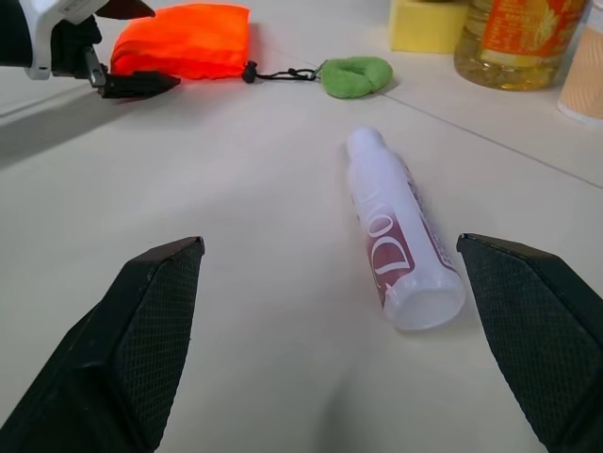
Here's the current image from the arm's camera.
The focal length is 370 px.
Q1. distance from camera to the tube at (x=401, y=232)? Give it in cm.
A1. 17.1

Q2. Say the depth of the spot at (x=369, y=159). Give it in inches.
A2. 8.7

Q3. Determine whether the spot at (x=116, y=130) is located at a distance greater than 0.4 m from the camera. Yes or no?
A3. No.

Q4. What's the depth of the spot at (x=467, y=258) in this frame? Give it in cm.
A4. 9.8

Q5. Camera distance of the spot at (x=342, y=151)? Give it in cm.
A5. 28.1

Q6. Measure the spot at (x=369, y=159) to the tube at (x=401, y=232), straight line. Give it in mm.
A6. 66

